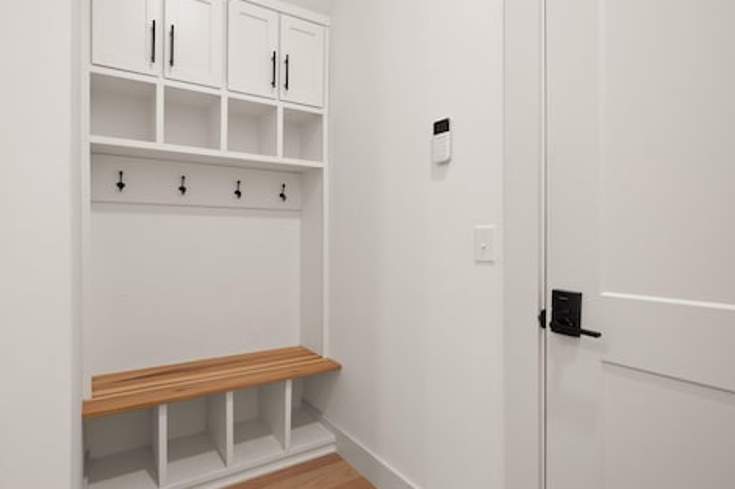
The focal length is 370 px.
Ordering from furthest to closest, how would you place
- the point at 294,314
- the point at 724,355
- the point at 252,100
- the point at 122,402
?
the point at 294,314
the point at 252,100
the point at 122,402
the point at 724,355

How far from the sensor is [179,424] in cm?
190

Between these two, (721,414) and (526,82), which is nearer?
(721,414)

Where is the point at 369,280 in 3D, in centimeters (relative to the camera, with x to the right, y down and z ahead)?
(-1, 17, 183)

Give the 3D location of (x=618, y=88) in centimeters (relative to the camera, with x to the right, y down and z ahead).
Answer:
(63, -41, 106)

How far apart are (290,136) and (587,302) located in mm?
1776

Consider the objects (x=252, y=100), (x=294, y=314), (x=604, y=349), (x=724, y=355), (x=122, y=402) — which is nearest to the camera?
(x=724, y=355)

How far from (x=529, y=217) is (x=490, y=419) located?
69 cm

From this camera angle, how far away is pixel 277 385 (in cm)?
193

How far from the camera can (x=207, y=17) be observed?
167 cm

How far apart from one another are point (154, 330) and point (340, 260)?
1053 millimetres

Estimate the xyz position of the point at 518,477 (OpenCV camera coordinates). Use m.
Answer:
(0.45, 0.72, 1.25)

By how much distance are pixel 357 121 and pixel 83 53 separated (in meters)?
1.22

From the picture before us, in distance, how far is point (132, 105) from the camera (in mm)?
1723

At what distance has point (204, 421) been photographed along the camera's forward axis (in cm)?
198

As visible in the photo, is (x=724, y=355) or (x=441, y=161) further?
(x=441, y=161)

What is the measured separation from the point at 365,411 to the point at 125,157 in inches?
68.7

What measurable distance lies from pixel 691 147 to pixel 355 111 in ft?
4.28

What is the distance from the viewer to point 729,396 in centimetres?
94

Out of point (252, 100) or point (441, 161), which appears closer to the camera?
point (441, 161)

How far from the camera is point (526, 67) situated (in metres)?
1.20

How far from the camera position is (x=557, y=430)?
1190 mm

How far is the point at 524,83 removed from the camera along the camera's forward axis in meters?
1.21
